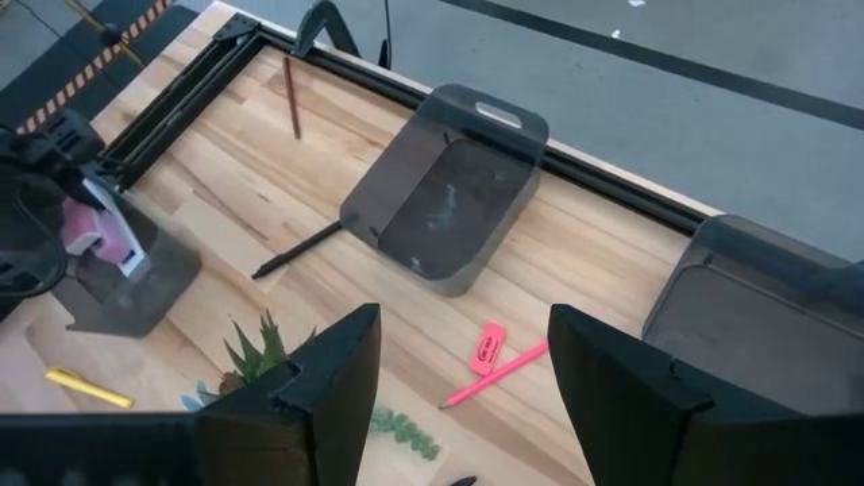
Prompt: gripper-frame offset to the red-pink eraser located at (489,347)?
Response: Right: 1.9 inches, down: 7.2 inches, forward: 10.6 inches.

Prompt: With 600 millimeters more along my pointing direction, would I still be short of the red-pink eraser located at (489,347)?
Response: No.

